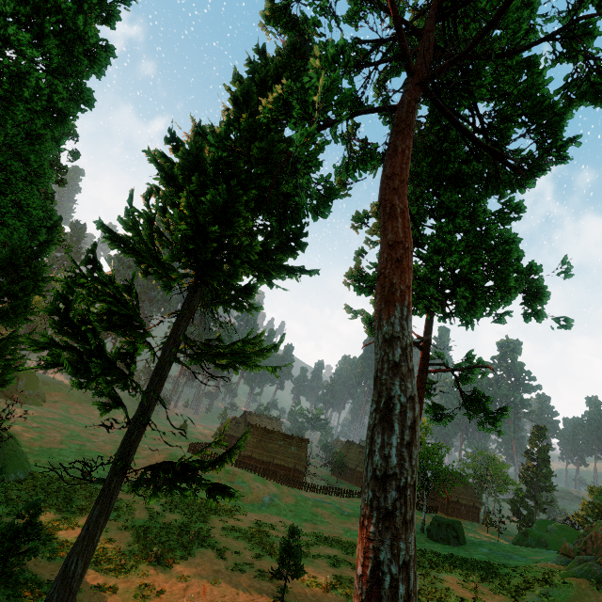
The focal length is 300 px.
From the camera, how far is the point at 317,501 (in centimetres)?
4231

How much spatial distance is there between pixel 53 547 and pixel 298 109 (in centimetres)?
2668

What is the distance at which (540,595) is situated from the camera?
1877cm

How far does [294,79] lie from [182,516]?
111 feet

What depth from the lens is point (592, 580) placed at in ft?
61.0

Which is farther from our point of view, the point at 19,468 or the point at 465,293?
the point at 19,468

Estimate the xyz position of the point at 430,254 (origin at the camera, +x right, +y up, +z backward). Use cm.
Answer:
(637, 229, -1484)

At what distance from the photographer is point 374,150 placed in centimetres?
1264

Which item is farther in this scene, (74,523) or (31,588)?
(74,523)

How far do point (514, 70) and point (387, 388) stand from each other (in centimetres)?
1529

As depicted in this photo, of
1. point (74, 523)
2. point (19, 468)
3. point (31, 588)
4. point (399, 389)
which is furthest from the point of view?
point (19, 468)

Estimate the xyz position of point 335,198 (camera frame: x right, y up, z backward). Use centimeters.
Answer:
(140, 419, -1223)

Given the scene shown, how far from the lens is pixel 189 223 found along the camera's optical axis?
1062cm

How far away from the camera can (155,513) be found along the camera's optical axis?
24.9 meters

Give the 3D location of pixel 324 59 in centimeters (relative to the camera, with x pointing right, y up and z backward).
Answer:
(83, 833, -1039)

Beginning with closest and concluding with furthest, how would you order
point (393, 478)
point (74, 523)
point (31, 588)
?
point (393, 478)
point (31, 588)
point (74, 523)

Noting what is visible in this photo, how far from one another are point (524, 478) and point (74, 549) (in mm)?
89225

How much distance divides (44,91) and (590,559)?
38.9 meters

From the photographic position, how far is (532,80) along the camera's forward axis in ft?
39.9

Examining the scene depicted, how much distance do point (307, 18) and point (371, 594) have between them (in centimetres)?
1970

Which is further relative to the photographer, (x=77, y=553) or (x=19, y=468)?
(x=19, y=468)

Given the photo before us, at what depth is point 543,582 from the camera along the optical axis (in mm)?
19672

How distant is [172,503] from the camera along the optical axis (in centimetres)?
2809
